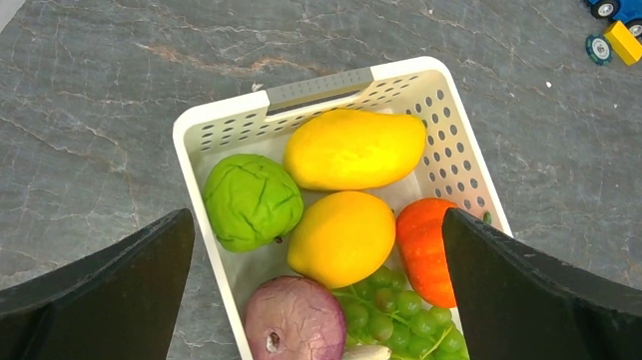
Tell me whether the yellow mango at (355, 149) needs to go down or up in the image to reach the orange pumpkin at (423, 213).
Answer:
Down.
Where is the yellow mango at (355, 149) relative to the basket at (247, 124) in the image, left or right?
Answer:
Right.
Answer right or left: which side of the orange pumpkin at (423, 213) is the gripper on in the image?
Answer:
Left.
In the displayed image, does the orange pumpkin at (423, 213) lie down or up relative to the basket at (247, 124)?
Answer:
Down.
